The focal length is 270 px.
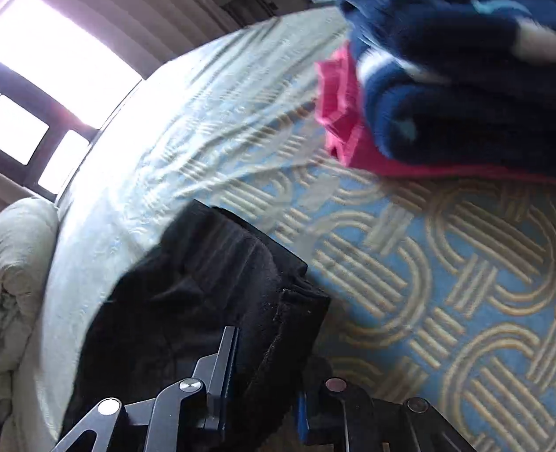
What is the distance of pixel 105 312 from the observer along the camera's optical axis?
210 millimetres

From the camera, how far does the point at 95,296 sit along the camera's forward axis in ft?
1.132

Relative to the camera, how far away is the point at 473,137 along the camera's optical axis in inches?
4.20

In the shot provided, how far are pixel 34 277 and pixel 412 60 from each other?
990mm

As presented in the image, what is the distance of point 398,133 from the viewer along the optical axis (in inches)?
4.98

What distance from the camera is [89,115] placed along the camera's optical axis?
172.5 cm

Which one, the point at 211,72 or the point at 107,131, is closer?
the point at 211,72

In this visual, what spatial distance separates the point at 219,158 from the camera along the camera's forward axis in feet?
0.988

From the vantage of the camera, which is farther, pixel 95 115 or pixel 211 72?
pixel 95 115

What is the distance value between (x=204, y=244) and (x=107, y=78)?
235.6 centimetres

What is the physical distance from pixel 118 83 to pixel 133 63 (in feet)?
0.845

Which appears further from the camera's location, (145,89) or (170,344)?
(145,89)

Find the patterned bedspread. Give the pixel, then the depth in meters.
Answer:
(459, 284), 0.117 meters

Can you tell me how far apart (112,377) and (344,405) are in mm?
243

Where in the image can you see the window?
(20, 100)

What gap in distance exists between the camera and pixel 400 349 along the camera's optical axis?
0.118 metres

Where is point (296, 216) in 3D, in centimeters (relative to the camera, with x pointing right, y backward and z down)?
(1.4, -19.8, -0.7)

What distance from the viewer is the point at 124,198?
1.449 feet

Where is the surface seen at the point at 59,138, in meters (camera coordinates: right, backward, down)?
(-1.770, -1.624, -0.806)
